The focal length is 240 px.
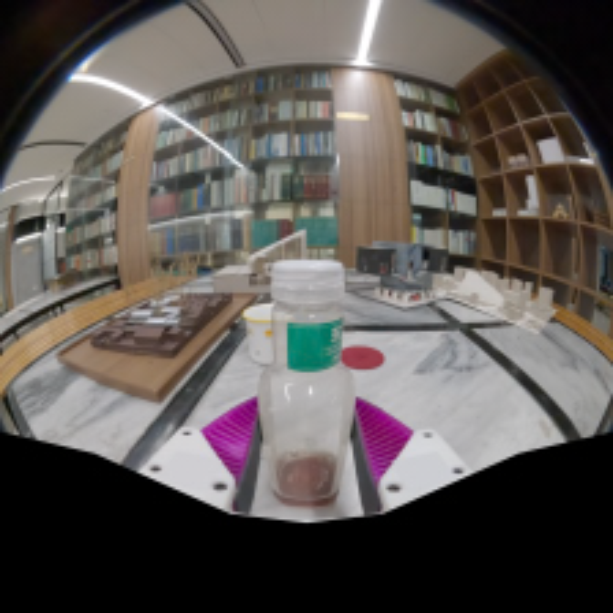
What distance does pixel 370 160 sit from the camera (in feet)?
6.681

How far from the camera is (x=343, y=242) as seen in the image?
7.494ft

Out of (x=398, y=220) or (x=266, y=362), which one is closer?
(x=266, y=362)

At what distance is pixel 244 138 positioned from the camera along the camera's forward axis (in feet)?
6.749

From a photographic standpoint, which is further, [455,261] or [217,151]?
[455,261]

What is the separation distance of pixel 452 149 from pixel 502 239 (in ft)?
4.261

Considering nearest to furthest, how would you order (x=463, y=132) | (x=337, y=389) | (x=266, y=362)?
(x=337, y=389) → (x=266, y=362) → (x=463, y=132)

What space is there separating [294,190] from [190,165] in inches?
51.59

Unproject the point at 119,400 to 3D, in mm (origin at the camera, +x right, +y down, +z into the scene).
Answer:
(-309, 156, 273)

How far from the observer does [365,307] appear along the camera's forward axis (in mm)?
743

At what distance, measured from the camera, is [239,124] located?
2.005 meters

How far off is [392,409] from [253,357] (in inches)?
10.12

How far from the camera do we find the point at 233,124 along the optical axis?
2.005 m

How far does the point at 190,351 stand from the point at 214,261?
7.412 feet

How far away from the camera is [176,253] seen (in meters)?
2.469

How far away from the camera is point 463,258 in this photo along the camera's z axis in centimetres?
245.2

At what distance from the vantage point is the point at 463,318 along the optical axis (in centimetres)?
61.8

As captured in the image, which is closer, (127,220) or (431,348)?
(431,348)

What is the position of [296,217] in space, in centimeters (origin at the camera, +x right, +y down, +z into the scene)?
(-10.0, -88.3, 228.6)

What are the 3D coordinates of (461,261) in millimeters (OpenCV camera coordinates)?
(1904, -549, 2475)

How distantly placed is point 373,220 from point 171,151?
8.428ft

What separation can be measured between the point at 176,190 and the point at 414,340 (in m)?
2.882

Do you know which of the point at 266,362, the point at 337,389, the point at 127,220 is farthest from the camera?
the point at 127,220
